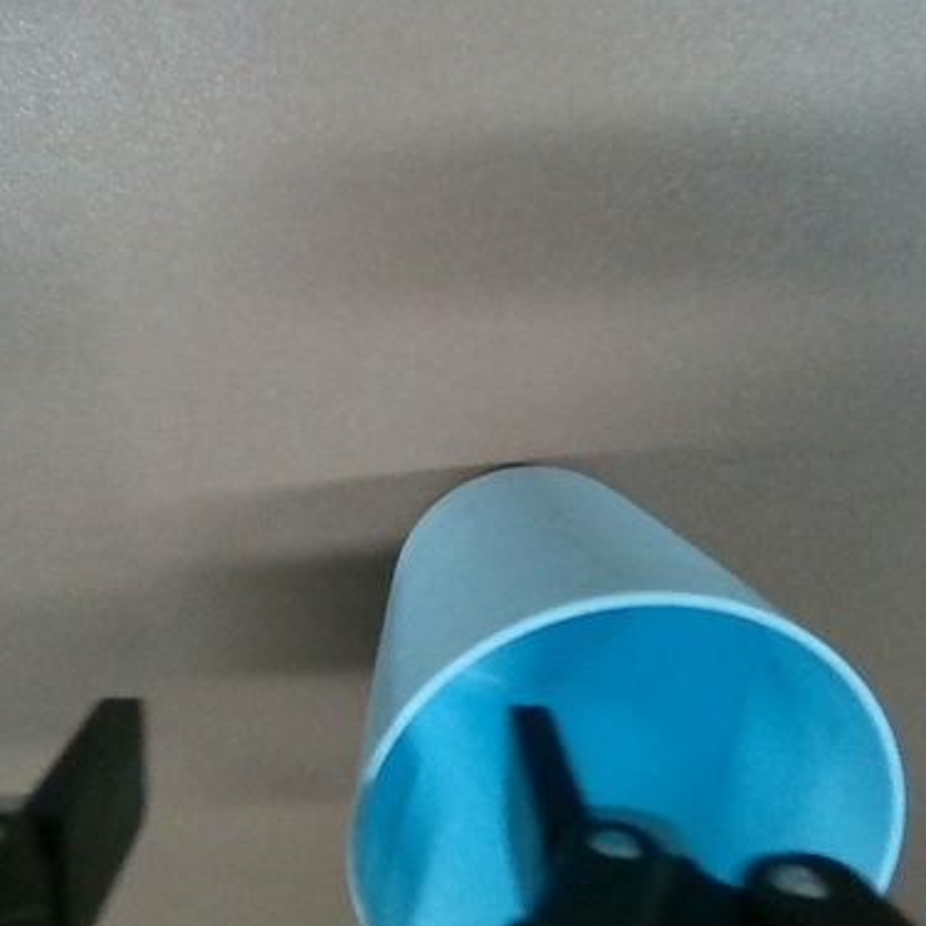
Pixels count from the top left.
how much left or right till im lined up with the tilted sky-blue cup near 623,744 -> right: 5.9 centimetres
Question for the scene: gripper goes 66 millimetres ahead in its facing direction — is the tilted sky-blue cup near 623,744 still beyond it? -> nope
